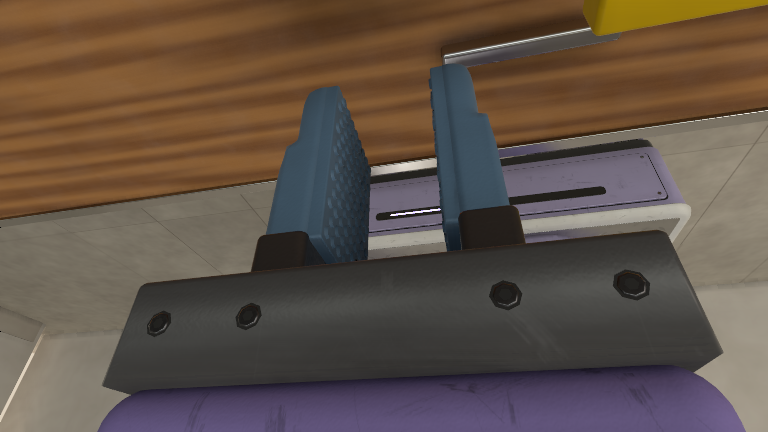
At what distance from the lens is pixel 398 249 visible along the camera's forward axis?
0.664 metres

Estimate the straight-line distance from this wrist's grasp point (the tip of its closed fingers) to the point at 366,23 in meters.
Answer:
0.339

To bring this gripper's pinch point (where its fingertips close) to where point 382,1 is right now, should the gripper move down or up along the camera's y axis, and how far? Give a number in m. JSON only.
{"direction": "up", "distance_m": 0.184}

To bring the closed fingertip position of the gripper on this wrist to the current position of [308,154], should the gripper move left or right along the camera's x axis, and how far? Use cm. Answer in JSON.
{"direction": "left", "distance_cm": 2.3}

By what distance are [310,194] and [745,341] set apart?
3643mm

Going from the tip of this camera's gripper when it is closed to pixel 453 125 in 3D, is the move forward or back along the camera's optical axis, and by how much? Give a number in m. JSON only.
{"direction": "back", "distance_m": 0.033}

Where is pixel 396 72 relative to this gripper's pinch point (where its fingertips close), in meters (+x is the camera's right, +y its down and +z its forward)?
(0.011, -0.138, 0.339)

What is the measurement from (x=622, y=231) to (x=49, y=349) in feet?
16.590

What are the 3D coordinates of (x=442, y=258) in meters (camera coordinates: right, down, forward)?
(0.010, 0.007, 0.068)

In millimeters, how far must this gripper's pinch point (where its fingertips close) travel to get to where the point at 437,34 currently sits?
346

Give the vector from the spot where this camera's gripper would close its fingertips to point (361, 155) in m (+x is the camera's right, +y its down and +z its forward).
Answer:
(-0.011, 0.009, 0.002)

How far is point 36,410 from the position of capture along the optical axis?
140.60 inches

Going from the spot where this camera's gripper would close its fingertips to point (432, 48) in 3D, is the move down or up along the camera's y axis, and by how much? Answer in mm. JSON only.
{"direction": "up", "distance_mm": 155}

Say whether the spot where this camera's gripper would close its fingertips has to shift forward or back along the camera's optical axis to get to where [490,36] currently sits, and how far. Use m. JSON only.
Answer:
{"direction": "forward", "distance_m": 0.298}

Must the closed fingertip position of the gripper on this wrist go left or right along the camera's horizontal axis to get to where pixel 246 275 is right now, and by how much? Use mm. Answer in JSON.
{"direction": "left", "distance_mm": 30}

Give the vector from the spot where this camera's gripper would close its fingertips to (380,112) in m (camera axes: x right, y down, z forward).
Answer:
(-0.008, -0.104, 0.388)

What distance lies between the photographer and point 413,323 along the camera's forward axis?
0.063 m

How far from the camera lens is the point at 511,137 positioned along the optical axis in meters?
0.550

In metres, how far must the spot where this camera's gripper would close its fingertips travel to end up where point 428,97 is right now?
0.390

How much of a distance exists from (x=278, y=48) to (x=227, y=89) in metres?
0.092
